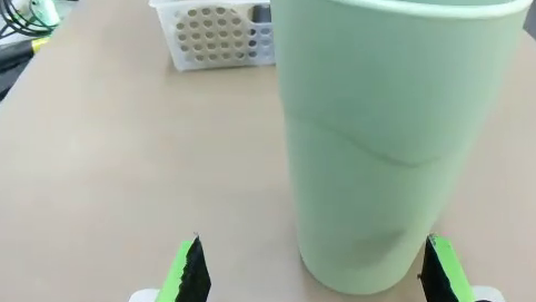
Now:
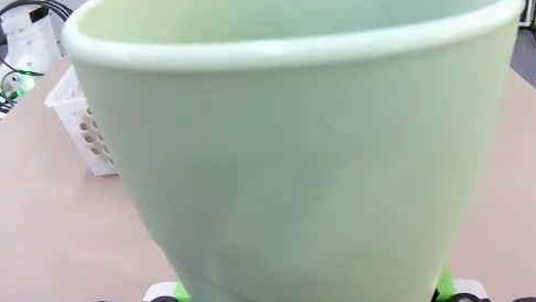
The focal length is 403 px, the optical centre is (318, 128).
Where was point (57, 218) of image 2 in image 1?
[148, 105]
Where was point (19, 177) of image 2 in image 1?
[93, 77]
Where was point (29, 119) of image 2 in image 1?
[84, 31]
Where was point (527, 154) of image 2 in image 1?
[521, 74]
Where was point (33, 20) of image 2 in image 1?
out of view
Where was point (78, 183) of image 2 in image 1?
[160, 78]
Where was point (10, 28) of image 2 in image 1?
out of view
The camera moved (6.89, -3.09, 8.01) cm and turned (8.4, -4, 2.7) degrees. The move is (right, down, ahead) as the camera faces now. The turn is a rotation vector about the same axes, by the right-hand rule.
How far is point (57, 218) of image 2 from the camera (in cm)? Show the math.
Same point in image 1: (148, 105)
Lens distortion: too large to triangulate
Depth ≈ 24.1 cm
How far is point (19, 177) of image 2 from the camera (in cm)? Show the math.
Same point in image 1: (93, 77)
Lens distortion: too large to triangulate
Depth ≈ 28.2 cm
